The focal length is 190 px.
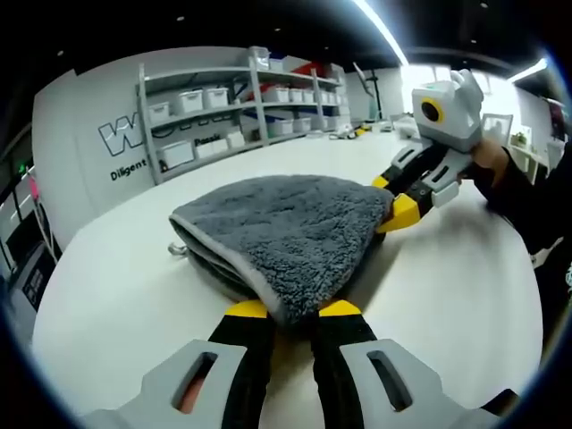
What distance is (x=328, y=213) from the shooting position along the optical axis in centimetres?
15.2

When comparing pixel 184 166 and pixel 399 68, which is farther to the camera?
pixel 399 68

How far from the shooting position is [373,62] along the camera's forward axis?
370.2 centimetres

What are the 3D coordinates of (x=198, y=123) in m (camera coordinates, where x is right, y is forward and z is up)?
(-1.361, 2.400, 1.362)

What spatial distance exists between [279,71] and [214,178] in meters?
2.867

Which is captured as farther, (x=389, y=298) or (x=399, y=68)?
(x=399, y=68)

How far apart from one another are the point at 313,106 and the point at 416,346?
4.275 m

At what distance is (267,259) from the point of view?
104 mm

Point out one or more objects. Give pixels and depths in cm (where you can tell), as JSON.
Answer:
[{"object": "grey towel", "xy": [286, 228], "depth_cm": 13.7}, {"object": "white table", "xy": [465, 295]}]

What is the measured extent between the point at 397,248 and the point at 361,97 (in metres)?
6.026

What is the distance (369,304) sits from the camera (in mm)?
124

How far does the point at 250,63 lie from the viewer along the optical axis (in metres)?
2.022

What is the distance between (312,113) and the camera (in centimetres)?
391.0

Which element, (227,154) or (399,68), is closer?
(227,154)

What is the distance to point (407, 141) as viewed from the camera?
830 mm

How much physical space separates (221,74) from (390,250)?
9.381ft

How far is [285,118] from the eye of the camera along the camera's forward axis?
144.30 inches

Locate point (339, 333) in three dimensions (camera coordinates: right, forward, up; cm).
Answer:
(2.2, 6.9, -5.2)
